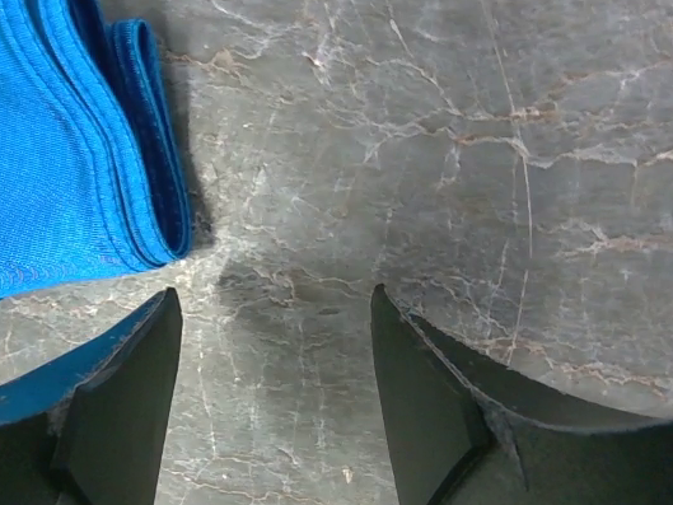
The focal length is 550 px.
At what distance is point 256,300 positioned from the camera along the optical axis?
165 millimetres

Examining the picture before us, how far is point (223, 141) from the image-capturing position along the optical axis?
159 mm

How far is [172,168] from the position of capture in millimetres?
152

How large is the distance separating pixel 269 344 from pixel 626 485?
0.414 ft

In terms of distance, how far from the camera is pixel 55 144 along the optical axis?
0.14 m

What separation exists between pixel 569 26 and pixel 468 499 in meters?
0.12

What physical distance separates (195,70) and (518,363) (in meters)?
0.12

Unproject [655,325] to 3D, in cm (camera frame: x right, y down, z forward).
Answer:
(8.2, 1.9, 15.1)

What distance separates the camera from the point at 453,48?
5.80 inches

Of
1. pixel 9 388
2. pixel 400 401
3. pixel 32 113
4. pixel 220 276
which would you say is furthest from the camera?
pixel 220 276

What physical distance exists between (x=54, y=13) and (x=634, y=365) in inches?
6.87

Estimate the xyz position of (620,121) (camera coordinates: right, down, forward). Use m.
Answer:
(0.071, -0.033, 0.145)

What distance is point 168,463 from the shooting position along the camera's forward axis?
0.18 m

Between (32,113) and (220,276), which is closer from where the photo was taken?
(32,113)

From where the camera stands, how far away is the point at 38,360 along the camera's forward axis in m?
0.18

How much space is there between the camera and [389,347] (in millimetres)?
128

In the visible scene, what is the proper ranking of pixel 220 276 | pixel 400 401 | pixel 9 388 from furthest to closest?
pixel 220 276, pixel 400 401, pixel 9 388

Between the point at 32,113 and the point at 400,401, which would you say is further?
the point at 32,113

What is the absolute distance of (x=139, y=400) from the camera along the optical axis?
0.10 metres

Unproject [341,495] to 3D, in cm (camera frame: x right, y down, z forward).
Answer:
(0.1, 7.4, 17.0)

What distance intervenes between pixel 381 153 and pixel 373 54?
2.7cm

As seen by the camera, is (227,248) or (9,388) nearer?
(9,388)

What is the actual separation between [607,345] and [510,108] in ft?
0.22
